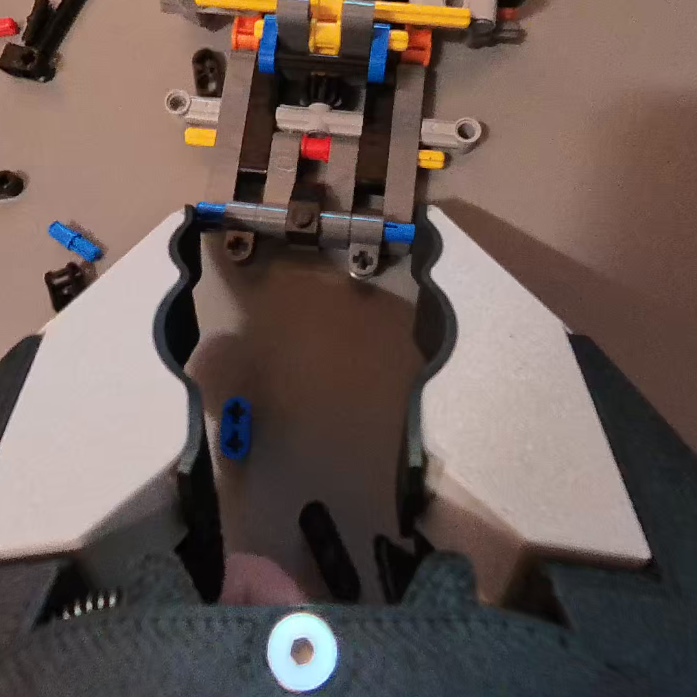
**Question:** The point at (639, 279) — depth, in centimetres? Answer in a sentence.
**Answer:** Seen from the camera, the point at (639, 279) lies at a depth of 15.0 cm.

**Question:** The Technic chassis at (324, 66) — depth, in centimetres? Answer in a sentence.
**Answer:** Seen from the camera, the Technic chassis at (324, 66) lies at a depth of 13.6 cm.

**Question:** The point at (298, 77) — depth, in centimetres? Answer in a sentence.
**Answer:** Seen from the camera, the point at (298, 77) lies at a depth of 14.4 cm.

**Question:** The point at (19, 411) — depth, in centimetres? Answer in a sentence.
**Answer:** Seen from the camera, the point at (19, 411) lies at a depth of 7.6 cm.

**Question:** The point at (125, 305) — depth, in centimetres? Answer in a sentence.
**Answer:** Seen from the camera, the point at (125, 305) lies at a depth of 9.5 cm.

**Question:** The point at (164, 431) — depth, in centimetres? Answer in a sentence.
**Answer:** Seen from the camera, the point at (164, 431) lies at a depth of 7.5 cm.

